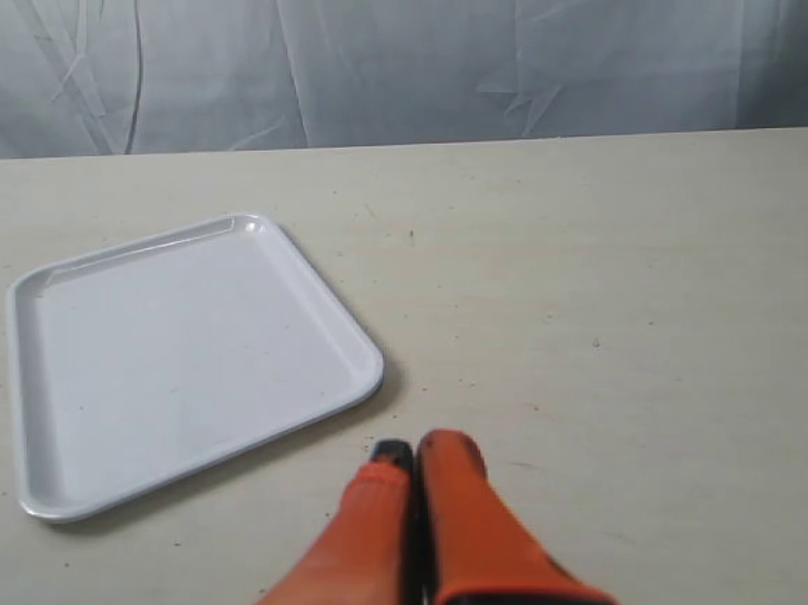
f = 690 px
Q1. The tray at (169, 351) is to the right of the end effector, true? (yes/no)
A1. No.

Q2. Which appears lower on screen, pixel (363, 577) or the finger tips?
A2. Pixel (363, 577).

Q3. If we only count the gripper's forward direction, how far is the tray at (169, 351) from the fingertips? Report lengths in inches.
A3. 11.2 inches.

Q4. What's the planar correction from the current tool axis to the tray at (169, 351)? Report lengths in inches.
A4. Left: 5.7 inches, down: 3.9 inches.

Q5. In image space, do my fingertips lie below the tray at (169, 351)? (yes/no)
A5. Yes.

